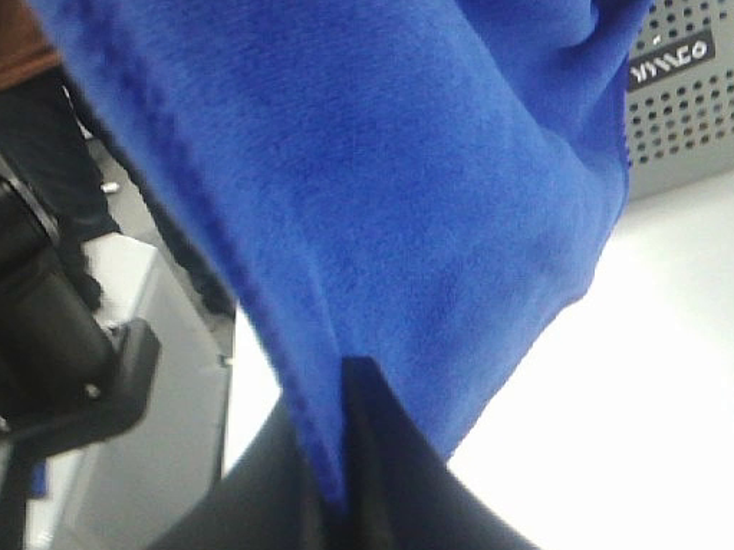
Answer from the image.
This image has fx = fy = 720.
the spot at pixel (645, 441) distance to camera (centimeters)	36
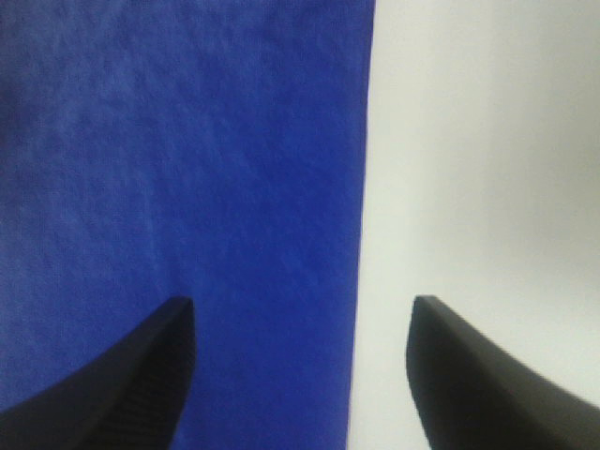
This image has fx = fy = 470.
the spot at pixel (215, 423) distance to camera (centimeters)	36
